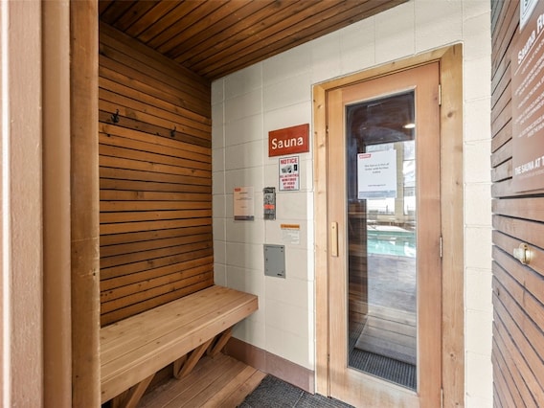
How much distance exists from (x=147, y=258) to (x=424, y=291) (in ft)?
6.49

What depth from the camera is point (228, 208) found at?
2543 millimetres

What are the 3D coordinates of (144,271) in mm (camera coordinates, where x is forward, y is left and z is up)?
(2069, 994, -524)

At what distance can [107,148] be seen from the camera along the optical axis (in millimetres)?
1849

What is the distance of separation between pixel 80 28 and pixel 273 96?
6.02 ft

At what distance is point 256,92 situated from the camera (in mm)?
2360

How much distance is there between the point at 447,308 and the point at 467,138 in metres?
1.00

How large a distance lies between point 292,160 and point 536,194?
1.44 meters

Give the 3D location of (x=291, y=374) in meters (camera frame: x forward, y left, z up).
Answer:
(2.14, -0.15, -1.36)

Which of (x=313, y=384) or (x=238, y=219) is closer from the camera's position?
(x=313, y=384)

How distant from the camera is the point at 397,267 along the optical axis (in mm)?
1816

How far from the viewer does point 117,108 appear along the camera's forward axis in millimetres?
1917

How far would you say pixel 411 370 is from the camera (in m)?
1.77

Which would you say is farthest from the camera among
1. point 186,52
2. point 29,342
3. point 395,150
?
point 186,52

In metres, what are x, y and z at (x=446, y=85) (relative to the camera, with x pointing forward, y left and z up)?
(1.61, -1.04, 0.70)

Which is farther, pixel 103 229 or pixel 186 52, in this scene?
pixel 186 52

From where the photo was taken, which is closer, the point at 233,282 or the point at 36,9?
the point at 36,9

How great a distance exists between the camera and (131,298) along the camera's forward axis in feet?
6.53

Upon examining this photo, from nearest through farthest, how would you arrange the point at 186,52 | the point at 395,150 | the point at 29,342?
1. the point at 29,342
2. the point at 395,150
3. the point at 186,52

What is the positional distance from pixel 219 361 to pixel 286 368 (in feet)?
2.20

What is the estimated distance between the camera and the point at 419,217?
1710 mm

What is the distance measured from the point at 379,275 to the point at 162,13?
2.32m

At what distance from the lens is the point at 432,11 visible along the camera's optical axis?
1.63 m
